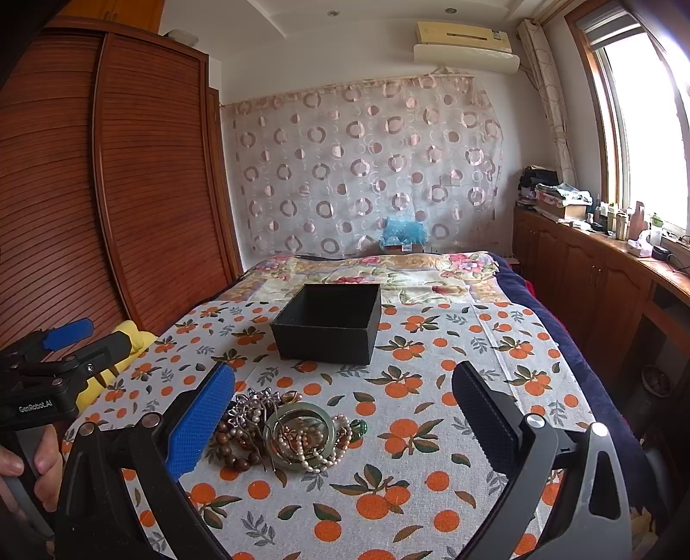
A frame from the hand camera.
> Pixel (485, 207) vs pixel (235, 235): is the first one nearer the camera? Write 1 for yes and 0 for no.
1
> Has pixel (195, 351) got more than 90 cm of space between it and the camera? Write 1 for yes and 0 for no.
0
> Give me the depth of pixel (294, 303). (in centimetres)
40
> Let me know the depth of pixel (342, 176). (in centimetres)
202
